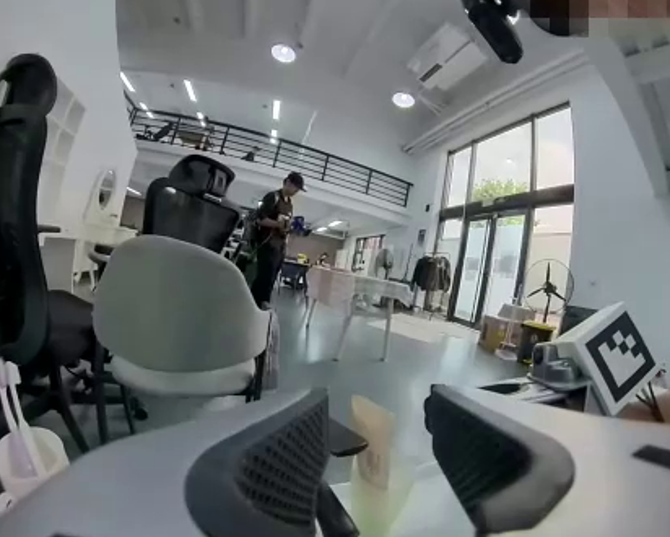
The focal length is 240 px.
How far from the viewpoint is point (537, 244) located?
3.165 meters

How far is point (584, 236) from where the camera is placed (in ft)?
7.282

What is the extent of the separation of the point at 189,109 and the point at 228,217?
772.4 cm

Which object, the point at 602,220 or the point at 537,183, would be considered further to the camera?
the point at 537,183

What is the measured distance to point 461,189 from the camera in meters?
5.054

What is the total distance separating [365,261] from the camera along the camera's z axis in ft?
23.214

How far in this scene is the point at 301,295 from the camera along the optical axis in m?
5.099

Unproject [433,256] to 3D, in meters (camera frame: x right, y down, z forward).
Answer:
(2.131, -0.273, 5.052)

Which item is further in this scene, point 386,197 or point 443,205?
point 386,197

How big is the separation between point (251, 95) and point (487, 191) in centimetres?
648.3

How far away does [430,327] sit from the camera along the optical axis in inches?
153.14

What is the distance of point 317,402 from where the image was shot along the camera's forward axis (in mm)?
99

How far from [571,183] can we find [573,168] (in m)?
0.256

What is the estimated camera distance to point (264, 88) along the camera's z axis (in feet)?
17.780

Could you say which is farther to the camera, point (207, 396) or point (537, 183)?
point (537, 183)

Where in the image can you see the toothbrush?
[20, 440]

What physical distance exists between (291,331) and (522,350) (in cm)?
275.6

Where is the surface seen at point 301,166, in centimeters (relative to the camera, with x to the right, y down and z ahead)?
(-87.3, -253.6, 595.5)
